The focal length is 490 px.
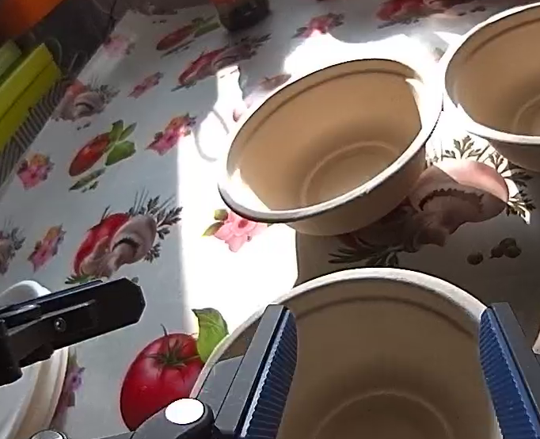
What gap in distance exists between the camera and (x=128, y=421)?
0.847 feet

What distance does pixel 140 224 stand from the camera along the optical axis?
38.2 cm

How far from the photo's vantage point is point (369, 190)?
0.677ft

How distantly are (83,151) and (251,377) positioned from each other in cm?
52.4

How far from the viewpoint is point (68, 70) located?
0.832 meters

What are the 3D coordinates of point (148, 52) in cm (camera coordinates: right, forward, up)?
(-19.5, 70.2, 24.7)

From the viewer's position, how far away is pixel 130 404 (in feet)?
0.874

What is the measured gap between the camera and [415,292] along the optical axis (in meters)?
0.172

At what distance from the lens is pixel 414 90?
10.07 inches

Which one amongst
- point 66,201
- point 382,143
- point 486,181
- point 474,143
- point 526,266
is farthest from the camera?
point 66,201

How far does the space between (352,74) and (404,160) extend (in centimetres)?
10.6

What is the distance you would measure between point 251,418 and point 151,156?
1.292ft

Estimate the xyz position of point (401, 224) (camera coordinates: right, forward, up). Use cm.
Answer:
(7.0, 25.2, -0.3)

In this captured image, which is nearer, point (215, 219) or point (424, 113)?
point (424, 113)

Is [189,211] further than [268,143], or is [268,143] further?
[189,211]

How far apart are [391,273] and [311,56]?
302 millimetres

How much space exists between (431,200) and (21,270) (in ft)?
1.318

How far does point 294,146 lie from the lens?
1.011 feet

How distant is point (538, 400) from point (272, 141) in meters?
0.248

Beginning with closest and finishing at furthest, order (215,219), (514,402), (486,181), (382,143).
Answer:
(514,402), (486,181), (382,143), (215,219)

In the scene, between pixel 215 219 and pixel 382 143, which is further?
pixel 215 219

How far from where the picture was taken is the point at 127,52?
28.26 inches

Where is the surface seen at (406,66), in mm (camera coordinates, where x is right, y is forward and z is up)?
(75, 257, 87)
